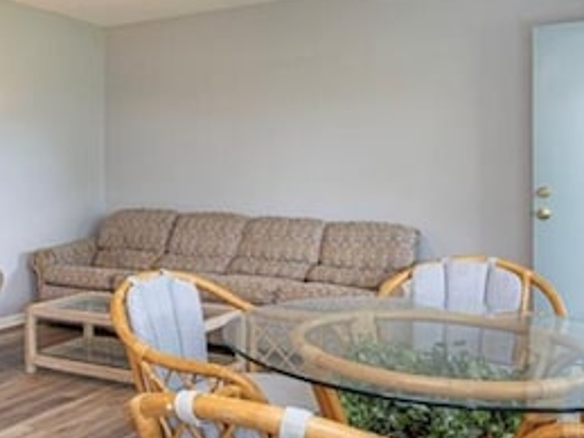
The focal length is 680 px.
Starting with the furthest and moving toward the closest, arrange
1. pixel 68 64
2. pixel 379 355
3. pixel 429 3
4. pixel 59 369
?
pixel 68 64, pixel 429 3, pixel 59 369, pixel 379 355

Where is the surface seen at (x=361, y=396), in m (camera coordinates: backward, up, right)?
(-1.77, -0.44, 0.17)

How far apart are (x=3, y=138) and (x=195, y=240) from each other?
5.38 ft

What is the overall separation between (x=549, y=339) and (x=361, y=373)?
30.2 inches

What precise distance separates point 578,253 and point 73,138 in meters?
3.90

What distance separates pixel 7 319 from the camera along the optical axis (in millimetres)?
4973

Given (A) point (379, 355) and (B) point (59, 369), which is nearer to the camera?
(A) point (379, 355)

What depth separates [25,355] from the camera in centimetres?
407

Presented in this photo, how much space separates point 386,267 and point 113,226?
2.33 m

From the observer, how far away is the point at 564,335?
2.25 m

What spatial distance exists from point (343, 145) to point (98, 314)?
215 cm

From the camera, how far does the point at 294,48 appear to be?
5.08 metres

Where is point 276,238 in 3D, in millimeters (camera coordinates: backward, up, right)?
(-4999, -131, -133)

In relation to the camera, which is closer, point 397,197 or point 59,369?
point 59,369

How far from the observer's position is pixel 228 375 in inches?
70.2

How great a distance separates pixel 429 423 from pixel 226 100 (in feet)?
12.8

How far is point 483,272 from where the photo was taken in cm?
270

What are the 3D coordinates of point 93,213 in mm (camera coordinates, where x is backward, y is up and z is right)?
(-5849, 56, -1761)

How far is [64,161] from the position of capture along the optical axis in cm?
550

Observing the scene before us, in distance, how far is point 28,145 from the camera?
5119 millimetres

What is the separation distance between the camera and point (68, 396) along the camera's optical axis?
3525 millimetres

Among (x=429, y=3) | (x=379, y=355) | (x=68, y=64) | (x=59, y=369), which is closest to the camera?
(x=379, y=355)

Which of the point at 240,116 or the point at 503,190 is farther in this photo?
the point at 240,116
